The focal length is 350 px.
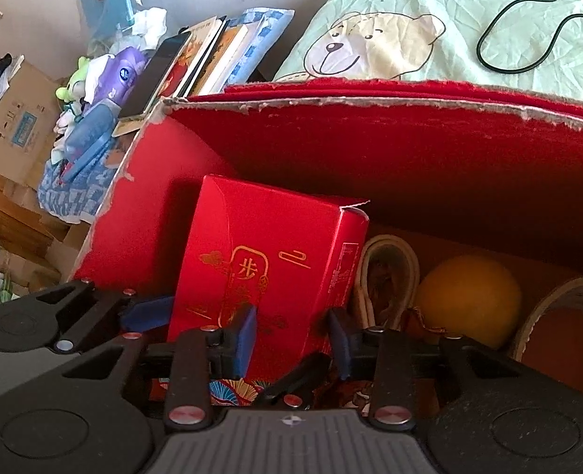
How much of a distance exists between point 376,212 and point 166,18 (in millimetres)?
620

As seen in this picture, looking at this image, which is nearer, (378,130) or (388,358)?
(388,358)

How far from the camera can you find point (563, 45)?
7.73 inches

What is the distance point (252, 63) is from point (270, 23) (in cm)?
7.5

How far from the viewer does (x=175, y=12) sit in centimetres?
57.2

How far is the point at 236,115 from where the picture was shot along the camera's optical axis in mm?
159

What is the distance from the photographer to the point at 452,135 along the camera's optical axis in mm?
108

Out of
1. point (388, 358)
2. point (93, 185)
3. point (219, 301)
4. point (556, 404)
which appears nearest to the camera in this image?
point (556, 404)

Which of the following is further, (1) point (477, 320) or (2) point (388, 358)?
(1) point (477, 320)

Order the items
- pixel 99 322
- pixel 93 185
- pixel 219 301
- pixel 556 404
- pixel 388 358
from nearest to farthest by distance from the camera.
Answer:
pixel 556 404 → pixel 388 358 → pixel 99 322 → pixel 219 301 → pixel 93 185

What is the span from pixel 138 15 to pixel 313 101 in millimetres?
598

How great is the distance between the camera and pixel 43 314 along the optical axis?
0.370 ft

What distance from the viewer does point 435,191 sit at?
0.487ft

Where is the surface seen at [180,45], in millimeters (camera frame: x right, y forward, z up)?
(-162, 437, 278)

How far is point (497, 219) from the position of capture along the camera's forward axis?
5.71 inches

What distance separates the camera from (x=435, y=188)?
14.8cm

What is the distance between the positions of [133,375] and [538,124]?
0.129m

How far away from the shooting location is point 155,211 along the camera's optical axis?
0.194 meters

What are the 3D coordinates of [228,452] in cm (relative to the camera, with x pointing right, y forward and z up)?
(-1.0, 4.8, -3.5)

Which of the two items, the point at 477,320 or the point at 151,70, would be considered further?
the point at 151,70

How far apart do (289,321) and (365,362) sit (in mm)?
48

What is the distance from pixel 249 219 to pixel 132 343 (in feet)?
0.260

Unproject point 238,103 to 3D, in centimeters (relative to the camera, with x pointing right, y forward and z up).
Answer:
(-2.4, 15.0, 6.1)
